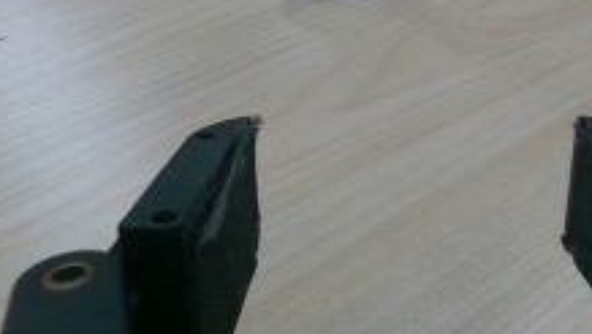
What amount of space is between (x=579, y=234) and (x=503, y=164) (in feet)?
0.283

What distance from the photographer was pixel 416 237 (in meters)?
0.159

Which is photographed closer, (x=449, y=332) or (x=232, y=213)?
(x=232, y=213)

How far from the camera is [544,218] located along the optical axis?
157 millimetres

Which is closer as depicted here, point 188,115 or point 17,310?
point 17,310

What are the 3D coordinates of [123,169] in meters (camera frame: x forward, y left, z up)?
(0.199, 0.055, 0.000)

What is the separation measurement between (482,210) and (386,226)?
0.027 metres

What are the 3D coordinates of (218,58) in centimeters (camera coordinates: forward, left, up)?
(25.1, 3.2, 4.6)

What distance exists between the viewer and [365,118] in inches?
8.02

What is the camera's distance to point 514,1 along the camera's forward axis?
0.258m

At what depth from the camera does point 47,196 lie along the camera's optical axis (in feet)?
0.637

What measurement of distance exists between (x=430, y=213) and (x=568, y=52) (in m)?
0.106

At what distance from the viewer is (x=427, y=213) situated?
165 millimetres

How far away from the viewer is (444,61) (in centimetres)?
22.7

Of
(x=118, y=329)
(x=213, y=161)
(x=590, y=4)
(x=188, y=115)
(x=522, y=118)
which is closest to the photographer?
(x=118, y=329)

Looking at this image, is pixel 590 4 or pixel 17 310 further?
pixel 590 4

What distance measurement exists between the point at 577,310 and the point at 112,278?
10.9cm

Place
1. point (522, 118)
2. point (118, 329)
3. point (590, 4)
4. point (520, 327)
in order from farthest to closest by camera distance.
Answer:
point (590, 4), point (522, 118), point (520, 327), point (118, 329)

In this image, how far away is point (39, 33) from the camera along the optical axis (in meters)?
0.292

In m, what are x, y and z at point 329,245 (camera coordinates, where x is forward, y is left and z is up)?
(0.161, -0.010, -0.021)

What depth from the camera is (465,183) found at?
0.564ft

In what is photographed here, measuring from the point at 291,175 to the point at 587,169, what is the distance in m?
0.108

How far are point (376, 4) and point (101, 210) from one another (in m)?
0.157
